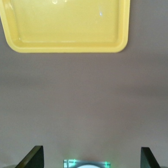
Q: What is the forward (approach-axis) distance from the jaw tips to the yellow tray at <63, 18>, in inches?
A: 12.4 inches.
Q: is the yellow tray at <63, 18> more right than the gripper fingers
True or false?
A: False.
